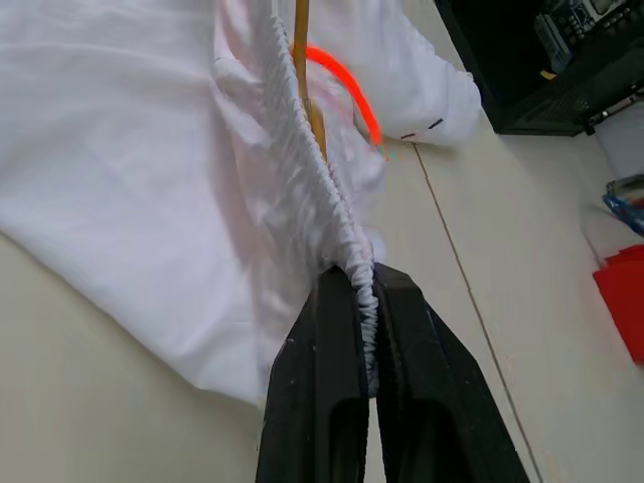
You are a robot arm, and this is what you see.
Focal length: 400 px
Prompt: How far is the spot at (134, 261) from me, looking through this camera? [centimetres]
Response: 16.8 cm

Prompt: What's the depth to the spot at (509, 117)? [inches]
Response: 16.0 in

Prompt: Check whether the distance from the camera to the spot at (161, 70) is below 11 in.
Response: yes

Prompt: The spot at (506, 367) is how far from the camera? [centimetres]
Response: 28.9 cm

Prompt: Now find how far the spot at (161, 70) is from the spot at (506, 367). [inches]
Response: 11.6 in

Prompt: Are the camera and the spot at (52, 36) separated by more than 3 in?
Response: yes

